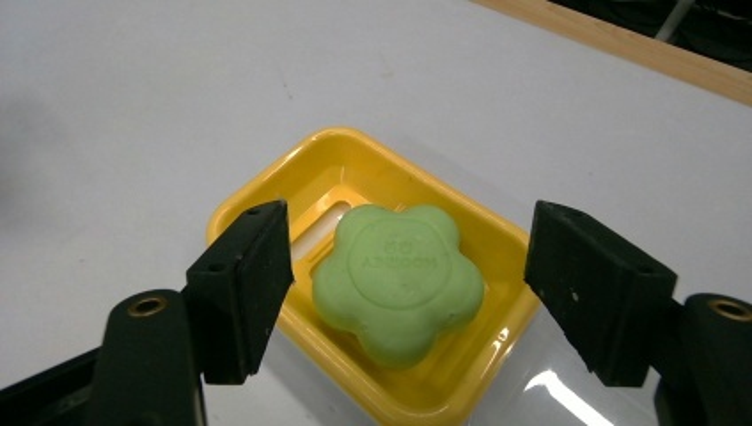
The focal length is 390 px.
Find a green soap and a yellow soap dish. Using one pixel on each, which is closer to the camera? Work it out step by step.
Green soap: at (398, 283), depth ≈ 13.6 cm
Yellow soap dish: at (341, 173), depth ≈ 20.4 cm
Compare the depths: 13.6 < 20.4
Closer: green soap
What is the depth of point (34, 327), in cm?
17.8
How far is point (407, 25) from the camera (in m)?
0.306
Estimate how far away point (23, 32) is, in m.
0.315
